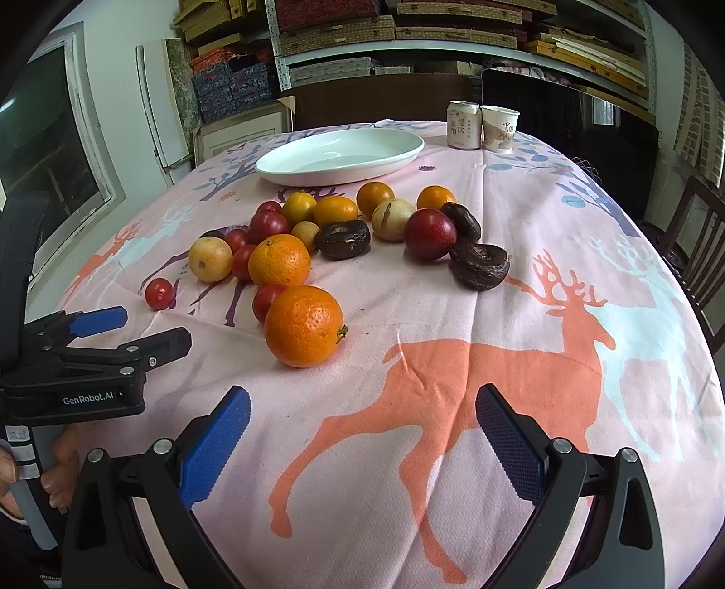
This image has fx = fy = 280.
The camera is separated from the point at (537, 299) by 0.173 m.
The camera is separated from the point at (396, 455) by 0.116 m.
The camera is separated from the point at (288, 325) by 0.134 m.
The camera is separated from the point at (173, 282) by 0.238 m.
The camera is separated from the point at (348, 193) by 0.313 m.
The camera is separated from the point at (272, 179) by 0.319 m.
